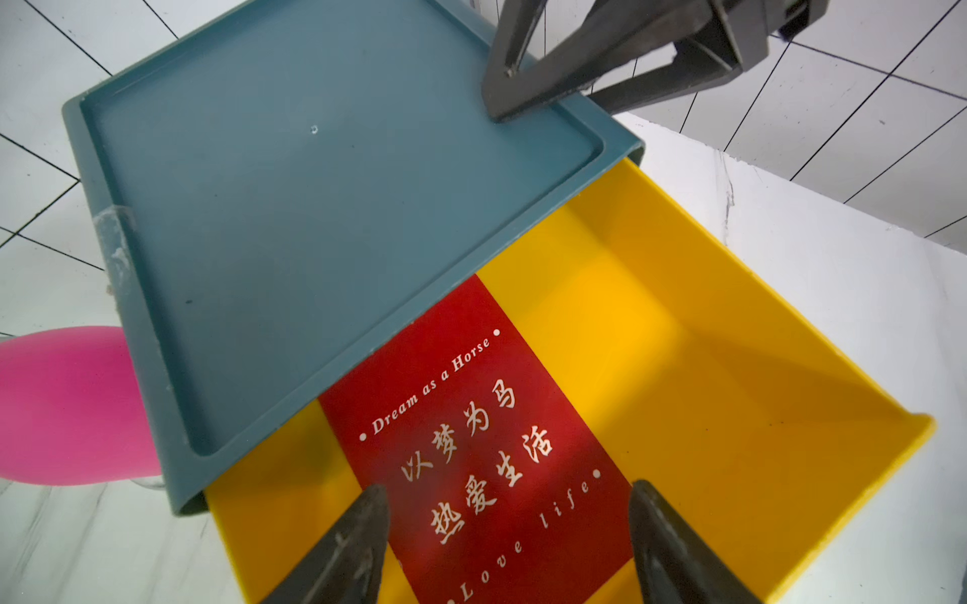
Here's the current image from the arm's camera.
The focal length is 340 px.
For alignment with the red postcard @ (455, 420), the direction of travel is left.
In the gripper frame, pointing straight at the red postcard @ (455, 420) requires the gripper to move down.
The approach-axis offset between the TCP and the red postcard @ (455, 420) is 0.05 m.
